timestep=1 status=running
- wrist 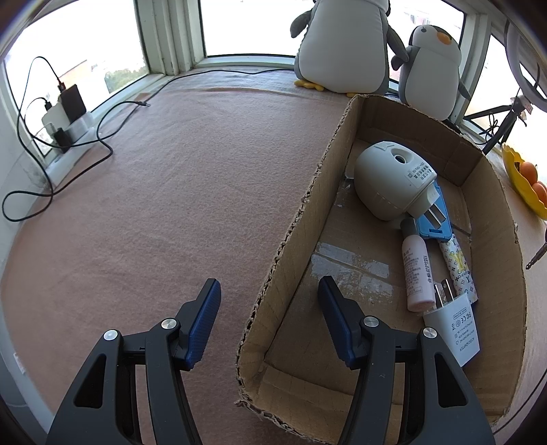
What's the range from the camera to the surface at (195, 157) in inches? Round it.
Approximately 8 inches
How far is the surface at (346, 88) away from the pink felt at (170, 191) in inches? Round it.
Approximately 13 inches
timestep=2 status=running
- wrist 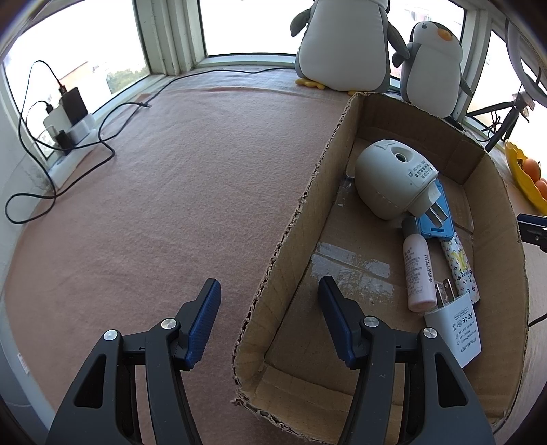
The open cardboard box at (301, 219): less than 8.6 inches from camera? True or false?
True
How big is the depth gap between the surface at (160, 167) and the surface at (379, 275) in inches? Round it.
Approximately 3 inches
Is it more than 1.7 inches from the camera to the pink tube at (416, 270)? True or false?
True
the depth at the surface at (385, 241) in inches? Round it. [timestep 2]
Approximately 6 inches
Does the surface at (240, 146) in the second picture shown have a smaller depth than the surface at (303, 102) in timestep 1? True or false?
True
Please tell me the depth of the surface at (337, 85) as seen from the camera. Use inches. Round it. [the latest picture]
Approximately 11 inches
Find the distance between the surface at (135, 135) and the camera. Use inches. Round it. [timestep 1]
Approximately 9 inches
